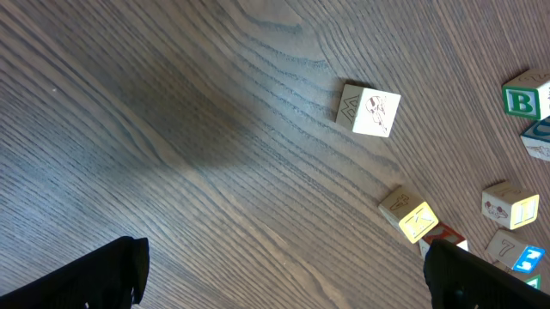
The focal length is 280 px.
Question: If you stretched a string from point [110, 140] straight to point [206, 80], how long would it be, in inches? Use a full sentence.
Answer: The Euclidean distance from point [110, 140] to point [206, 80] measures 3.0 in.

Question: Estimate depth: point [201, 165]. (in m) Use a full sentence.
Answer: From the lens, point [201, 165] is about 0.206 m away.

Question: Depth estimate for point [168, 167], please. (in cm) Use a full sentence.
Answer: The distance between the lens and point [168, 167] is 20.0 cm.

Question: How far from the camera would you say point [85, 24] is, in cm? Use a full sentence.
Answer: Point [85, 24] is at a depth of 16.3 cm.

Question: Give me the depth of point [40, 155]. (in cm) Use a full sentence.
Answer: Measured from the camera, point [40, 155] is 17.9 cm away.

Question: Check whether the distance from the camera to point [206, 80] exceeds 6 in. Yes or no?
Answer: yes

